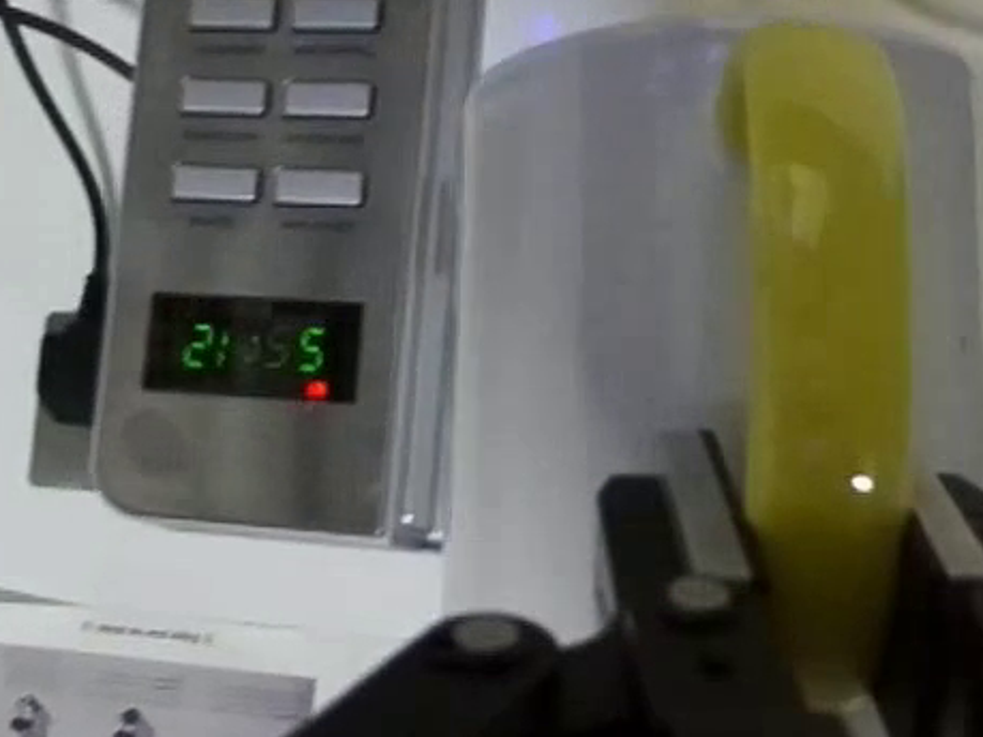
**Question:** Looking at this photo, what's the depth of the yellow handle at (x=829, y=266) in cm?
**Answer:** 15

**Question:** Please estimate the real-world length of the yellow handle at (x=829, y=266), taking its longest visible dimension. Use cm.
**Answer:** 7

